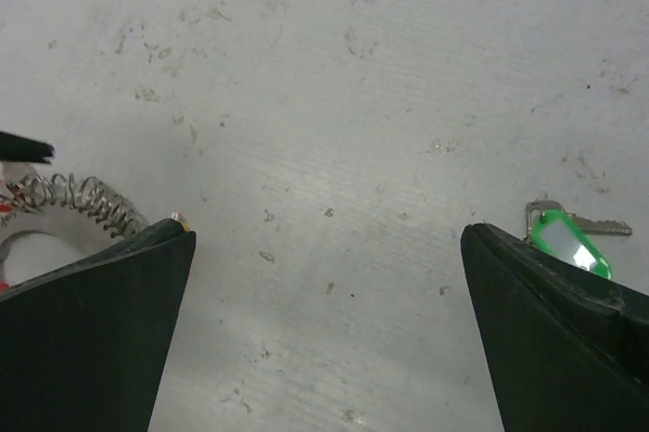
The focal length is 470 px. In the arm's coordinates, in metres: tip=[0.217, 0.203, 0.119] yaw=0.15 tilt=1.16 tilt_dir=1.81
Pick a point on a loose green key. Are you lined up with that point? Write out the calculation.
Loose green key: pixel (572, 243)
Where the gripper would land if lowered vertically: (374, 262)
Error right in the picture: about 0.103 m
Error up in the picture: about 0.007 m
Picture right, in the arm's axes = (cos(yaw), sin(yaw)) = (cos(0.15), sin(0.15)) = (0.989, 0.149)
Picture up, in the arm's axes = (-sin(yaw), cos(yaw)) = (-0.149, 0.989)
Move = error right * picture right + error up * picture up = 0.103 * (0.989, 0.149) + 0.007 * (-0.149, 0.989) = (0.101, 0.022) m
Target = tip + move = (0.217, 0.203) + (0.101, 0.022) = (0.318, 0.225) m
Length of the move = sqrt(0.101^2 + 0.022^2) = 0.103 m
Lined up (within 0.02 m)? 0.103 >= 0.02, so no
